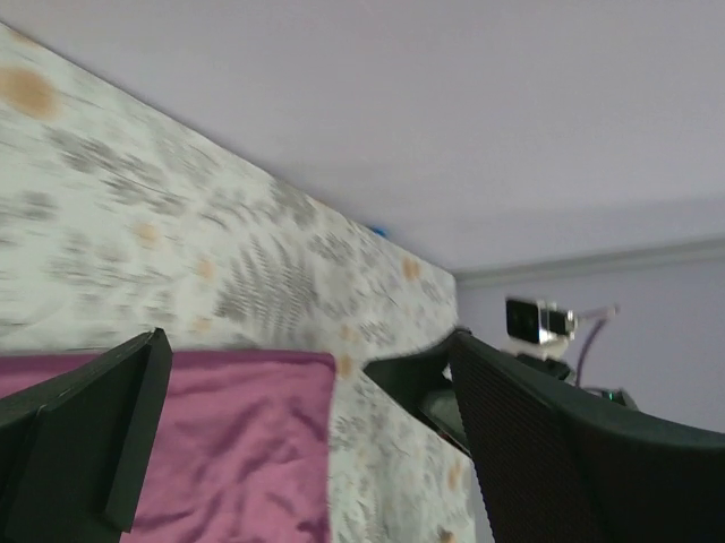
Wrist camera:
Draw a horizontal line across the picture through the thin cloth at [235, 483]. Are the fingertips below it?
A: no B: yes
A: no

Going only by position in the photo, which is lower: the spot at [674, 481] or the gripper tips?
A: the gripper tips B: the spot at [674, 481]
B: the spot at [674, 481]

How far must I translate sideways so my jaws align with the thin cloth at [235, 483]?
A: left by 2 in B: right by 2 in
A: left by 2 in

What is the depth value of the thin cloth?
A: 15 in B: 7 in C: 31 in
A: 15 in

